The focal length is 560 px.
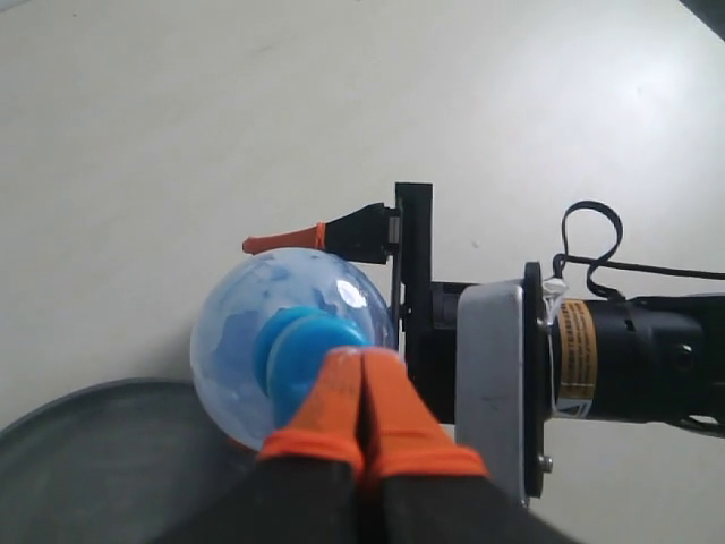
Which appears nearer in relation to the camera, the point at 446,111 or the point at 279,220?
the point at 279,220

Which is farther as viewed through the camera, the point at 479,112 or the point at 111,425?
the point at 479,112

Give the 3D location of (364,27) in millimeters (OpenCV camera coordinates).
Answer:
(3, -208, 532)

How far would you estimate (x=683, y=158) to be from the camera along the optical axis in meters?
0.569

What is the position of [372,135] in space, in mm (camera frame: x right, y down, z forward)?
(10, -98, 488)

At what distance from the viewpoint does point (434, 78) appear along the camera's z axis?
0.530 meters

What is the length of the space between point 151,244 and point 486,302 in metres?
0.283

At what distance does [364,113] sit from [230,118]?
4.57 inches

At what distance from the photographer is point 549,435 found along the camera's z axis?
0.422 m

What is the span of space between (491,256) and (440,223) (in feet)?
0.168

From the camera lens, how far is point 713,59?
0.641 m

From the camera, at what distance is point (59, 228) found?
395 millimetres

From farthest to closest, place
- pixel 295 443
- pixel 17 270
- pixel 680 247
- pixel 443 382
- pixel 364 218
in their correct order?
pixel 680 247, pixel 17 270, pixel 364 218, pixel 443 382, pixel 295 443

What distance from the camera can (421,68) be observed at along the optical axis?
20.89 inches

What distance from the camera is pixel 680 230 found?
53.1 centimetres

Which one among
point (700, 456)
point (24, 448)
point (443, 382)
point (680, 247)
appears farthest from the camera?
point (680, 247)

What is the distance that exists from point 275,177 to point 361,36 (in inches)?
6.91

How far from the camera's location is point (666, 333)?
0.838 feet

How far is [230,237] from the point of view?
42.2cm

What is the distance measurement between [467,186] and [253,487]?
444mm

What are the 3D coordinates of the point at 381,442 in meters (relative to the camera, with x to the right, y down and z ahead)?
(0.003, 0.029, 0.084)

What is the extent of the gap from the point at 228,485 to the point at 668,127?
1.756ft

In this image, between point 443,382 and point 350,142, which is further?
point 350,142
